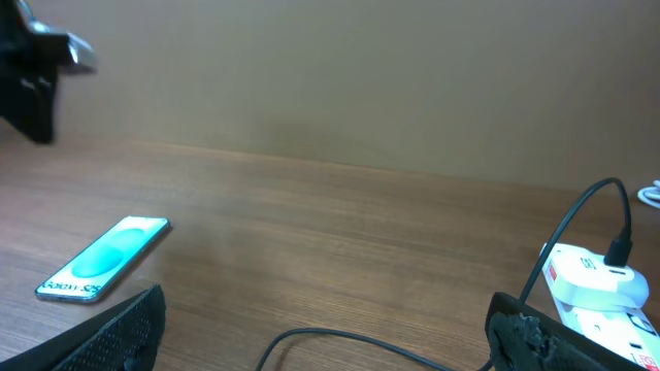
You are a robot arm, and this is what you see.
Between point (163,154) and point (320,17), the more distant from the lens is point (163,154).
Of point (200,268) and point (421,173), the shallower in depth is point (200,268).
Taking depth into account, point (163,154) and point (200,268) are 40 cm apart.
